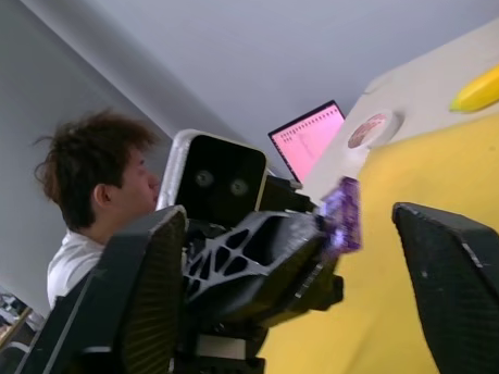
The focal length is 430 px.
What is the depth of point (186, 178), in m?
0.199
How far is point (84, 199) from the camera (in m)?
0.903
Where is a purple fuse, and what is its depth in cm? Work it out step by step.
Location: (340, 210)
Opposite edges: (339, 182), (342, 253)
Size in the image = √((342 - 339)² + (253 - 182)²) = 71 px
Physical size ≈ 1.6 cm
Depth = focal length · physical size / size in the image = 430 · 1.6 / 71 = 9.7 cm
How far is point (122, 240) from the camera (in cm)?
7.7
